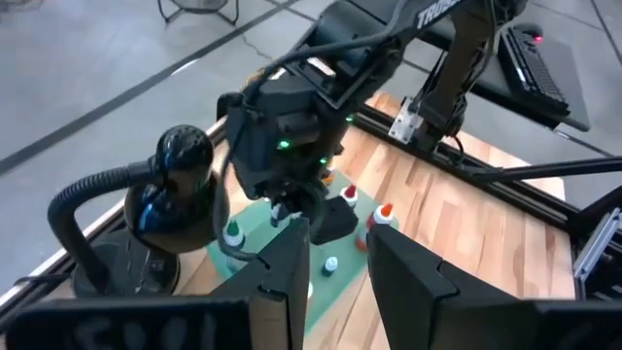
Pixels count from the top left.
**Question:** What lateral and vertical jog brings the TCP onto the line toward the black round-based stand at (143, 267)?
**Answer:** Left 237 millimetres; down 198 millimetres

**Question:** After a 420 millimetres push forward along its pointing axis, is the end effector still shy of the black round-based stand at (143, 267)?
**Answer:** No

